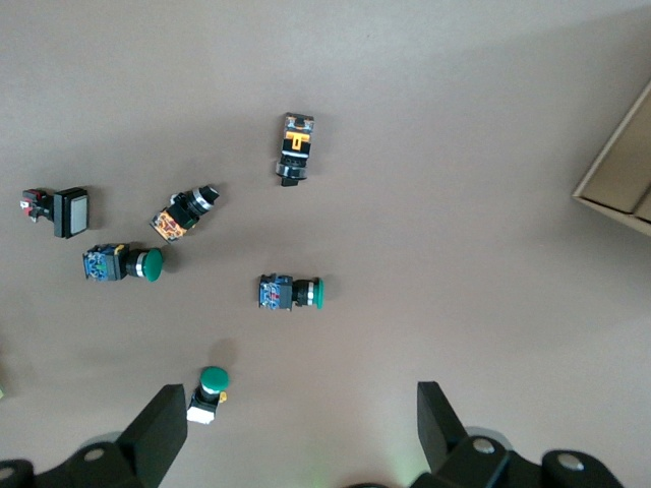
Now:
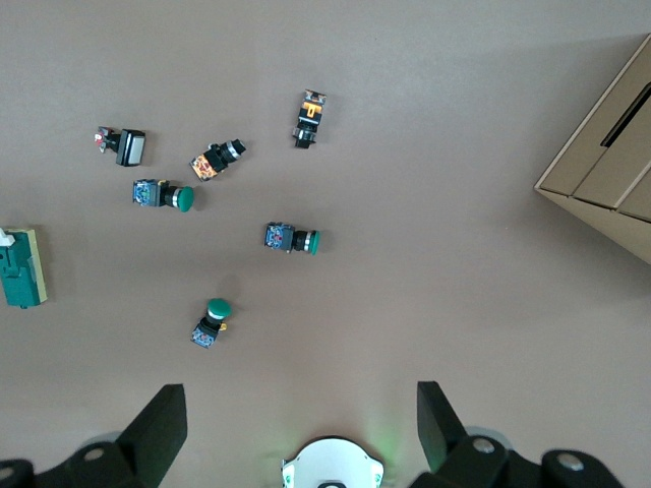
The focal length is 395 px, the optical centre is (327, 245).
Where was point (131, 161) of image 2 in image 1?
[75, 229]
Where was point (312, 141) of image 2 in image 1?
[302, 178]
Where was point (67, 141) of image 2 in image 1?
out of view
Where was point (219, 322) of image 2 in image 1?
[217, 395]
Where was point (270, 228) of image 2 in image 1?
[263, 285]
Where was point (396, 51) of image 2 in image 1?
[395, 48]
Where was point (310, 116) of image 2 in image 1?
[296, 148]
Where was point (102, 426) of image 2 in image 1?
out of view
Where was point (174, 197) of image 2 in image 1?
[138, 266]
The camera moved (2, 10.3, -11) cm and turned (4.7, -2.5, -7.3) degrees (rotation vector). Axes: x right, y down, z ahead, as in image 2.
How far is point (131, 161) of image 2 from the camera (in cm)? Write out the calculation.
In image 1: (75, 229)
Lens distortion: small
With the camera's turn undone = (75, 229) rotated by (-4.7, 2.5, 7.3) degrees = (101, 231)
Parallax in y = 231 - 161 = 70 px
Pixels from centre = 231 - 245 = -14 px
Depth = (focal length * move down - pixels from centre * move ahead) / parallax = (395 * 10.3 - (-14) * (-11)) / 70 = (4068.5 - 154) / 70 = 3914.5 / 70 = 55.9 cm
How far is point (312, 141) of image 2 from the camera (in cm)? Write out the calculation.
In image 1: (302, 178)
Lens distortion: small
With the camera's turn undone = (302, 178) rotated by (-4.7, 2.5, 7.3) degrees = (326, 209)
Parallax in y = 209 - 141 = 68 px
Pixels from centre = 209 - 245 = -36 px
Depth = (focal length * move down - pixels from centre * move ahead) / parallax = (395 * 10.3 - (-36) * (-11)) / 68 = (4068.5 - 396) / 68 = 3672.5 / 68 = 54.0 cm
